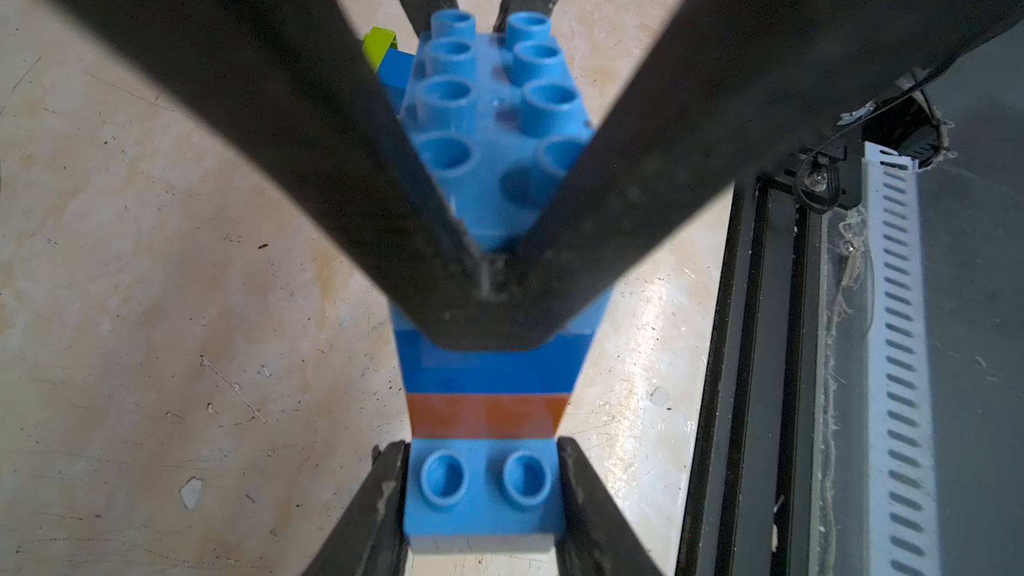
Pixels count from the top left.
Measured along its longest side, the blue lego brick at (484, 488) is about 3cm.
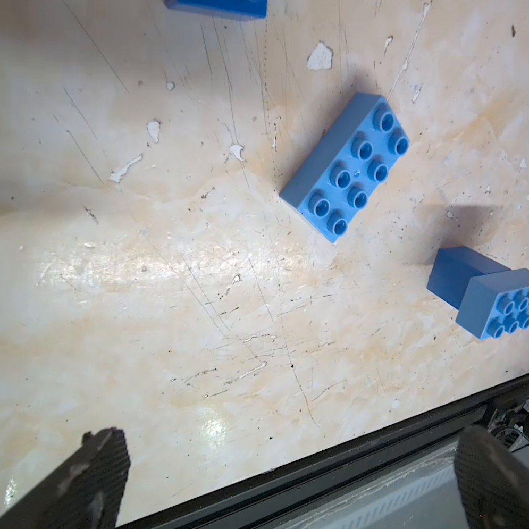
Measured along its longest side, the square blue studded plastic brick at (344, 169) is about 6cm.
